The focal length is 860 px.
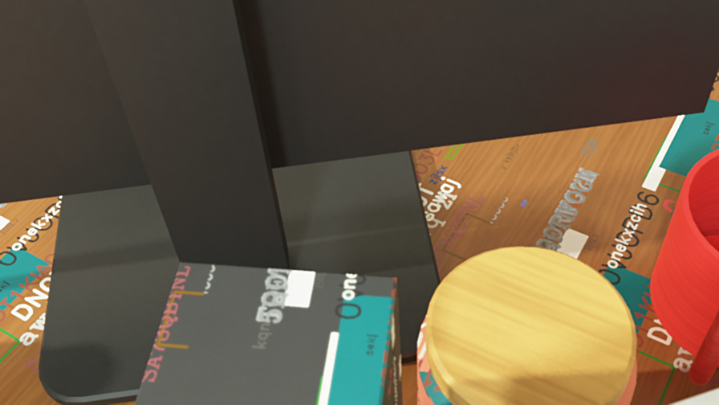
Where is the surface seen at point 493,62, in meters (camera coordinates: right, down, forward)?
(0.064, -0.067, 0.408)

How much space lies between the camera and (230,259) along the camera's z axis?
0.455m

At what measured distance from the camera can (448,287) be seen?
1.089 ft

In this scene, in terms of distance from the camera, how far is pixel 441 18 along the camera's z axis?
385 millimetres

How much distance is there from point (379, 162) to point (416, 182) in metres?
0.028

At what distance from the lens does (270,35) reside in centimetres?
38.0

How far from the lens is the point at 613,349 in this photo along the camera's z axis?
1.018 feet

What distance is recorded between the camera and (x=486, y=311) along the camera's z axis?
324 mm

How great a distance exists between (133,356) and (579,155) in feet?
0.967

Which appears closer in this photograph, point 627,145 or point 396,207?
point 396,207

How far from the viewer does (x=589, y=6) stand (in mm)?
389

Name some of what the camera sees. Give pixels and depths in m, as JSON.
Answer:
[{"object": "monitor", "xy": [284, 108], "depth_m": 0.414}]

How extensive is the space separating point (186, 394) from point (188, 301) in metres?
0.028

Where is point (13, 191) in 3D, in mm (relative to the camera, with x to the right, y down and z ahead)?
(-175, -5, 434)

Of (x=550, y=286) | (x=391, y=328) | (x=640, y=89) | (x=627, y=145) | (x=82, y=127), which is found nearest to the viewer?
(x=391, y=328)

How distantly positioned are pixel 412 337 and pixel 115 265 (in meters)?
0.178

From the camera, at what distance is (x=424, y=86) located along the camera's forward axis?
1.359 feet
